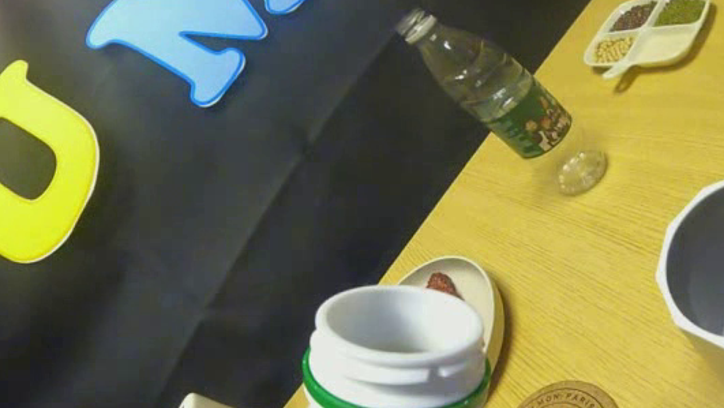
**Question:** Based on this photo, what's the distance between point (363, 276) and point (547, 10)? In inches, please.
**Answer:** Roughly 28.7 inches.

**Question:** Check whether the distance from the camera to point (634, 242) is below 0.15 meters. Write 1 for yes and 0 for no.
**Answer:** 0

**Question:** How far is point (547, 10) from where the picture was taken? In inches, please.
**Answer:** Roughly 31.8 inches.

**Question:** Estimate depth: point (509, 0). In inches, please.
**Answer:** Roughly 30.8 inches.

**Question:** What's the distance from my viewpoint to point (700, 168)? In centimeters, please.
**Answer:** Roughly 30.1 centimeters.

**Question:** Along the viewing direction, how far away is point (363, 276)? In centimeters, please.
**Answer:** Roughly 70.7 centimeters.

